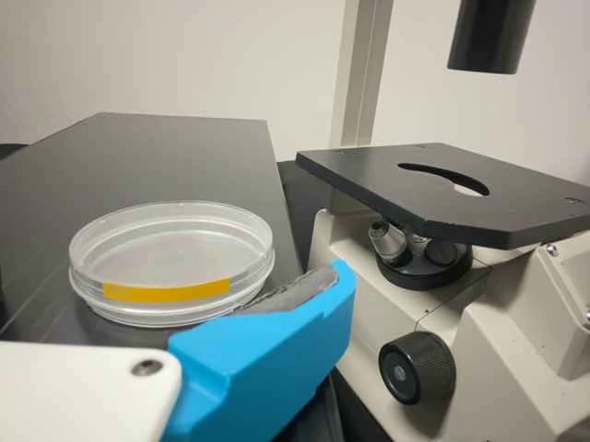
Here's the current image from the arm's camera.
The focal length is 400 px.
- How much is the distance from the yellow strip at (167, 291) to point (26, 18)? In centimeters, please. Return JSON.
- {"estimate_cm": 96.3}
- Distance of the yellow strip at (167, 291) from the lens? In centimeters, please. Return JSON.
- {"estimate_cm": 14.9}
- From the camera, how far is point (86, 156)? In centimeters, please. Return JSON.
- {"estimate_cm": 37.1}
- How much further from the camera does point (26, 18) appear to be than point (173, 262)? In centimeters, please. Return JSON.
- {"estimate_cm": 63.7}
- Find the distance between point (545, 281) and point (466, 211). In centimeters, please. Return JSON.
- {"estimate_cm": 5.5}
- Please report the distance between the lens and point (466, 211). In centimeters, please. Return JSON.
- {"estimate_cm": 23.7}
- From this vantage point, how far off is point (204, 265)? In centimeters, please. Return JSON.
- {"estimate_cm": 20.0}
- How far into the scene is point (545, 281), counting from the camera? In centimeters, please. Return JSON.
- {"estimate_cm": 22.4}
